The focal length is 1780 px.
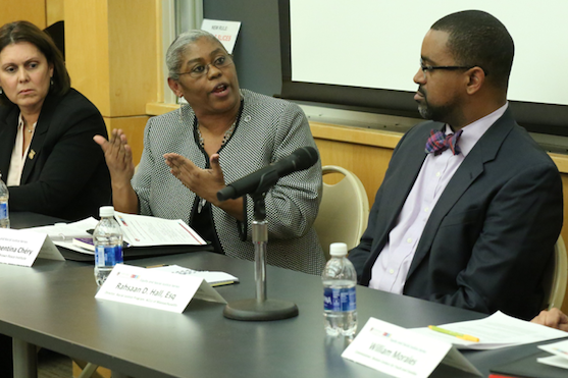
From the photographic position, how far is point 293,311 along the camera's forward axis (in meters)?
3.64

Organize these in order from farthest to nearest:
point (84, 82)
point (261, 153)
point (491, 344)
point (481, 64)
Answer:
point (84, 82), point (261, 153), point (481, 64), point (491, 344)

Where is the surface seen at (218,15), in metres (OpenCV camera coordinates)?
(-0.33, -0.88, 9.10)

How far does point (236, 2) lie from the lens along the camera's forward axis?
8.87 m

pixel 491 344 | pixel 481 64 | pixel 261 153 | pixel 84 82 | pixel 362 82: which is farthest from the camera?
pixel 84 82

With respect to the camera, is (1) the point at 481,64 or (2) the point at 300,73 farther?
(2) the point at 300,73

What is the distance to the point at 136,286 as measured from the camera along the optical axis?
3910mm

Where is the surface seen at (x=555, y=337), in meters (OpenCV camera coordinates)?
(0.51, 0.28, 3.32)

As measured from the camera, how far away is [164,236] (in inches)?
198

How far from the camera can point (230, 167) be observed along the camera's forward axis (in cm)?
582

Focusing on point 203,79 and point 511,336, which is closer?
point 511,336

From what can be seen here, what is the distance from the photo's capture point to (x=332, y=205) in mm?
6057

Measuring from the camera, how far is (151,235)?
4986 mm

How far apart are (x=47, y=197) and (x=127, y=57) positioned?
2907 millimetres

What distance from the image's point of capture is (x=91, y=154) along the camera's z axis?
21.8ft

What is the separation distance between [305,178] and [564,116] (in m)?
0.85

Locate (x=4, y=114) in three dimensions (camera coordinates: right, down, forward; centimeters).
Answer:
(-113, -30, 722)

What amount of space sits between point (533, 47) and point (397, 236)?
3.45ft

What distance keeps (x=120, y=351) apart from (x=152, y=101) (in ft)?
20.5

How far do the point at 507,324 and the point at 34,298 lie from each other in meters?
1.12

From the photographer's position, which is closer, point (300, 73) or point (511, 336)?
point (511, 336)

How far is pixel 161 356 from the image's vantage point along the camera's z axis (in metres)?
3.15

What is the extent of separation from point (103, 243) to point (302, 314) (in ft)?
2.75
